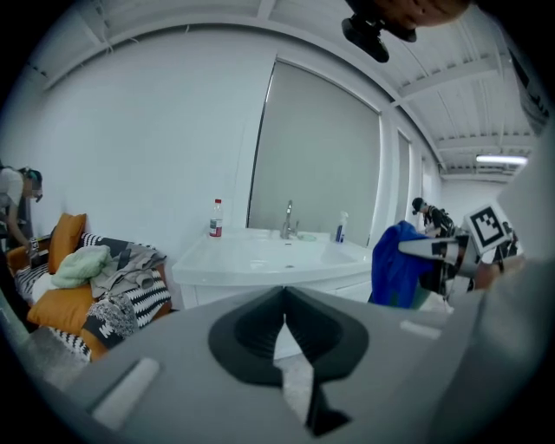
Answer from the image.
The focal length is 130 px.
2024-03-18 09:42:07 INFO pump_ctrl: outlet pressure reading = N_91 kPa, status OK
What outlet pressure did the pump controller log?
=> The logged outlet pressure was N_91 kPa.
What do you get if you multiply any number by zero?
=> Always zero
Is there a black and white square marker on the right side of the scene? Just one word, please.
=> Yes
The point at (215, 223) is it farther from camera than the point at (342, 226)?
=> No
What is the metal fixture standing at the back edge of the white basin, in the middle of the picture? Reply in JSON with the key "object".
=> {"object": "faucet"}
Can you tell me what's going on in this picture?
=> A wide fisheye view from a gripper shows a bright white room with a sink, a sofa piled with cloths and cushions on the left, and people at both sides.
